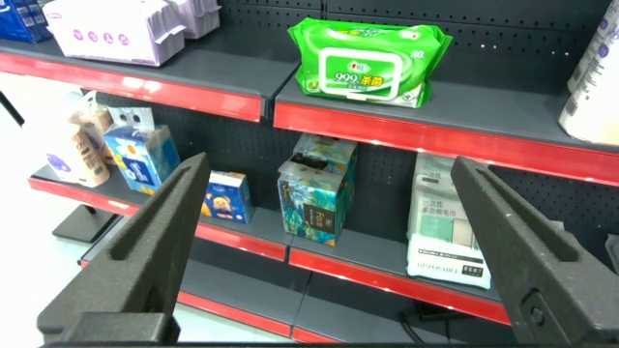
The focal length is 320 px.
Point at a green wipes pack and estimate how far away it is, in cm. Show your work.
Position in the image: (369, 60)
Opposite edges: (301, 60), (435, 67)
Size in the image = √((435 − 301)² + (67 − 60)²) = 134 px
Real size ≈ 18.4 cm
Depth = focal length × real size ÷ size in the image = 320 × 18.4 ÷ 134 = 43.9 cm
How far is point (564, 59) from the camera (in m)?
0.590
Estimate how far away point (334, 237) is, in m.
0.733
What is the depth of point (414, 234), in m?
0.712
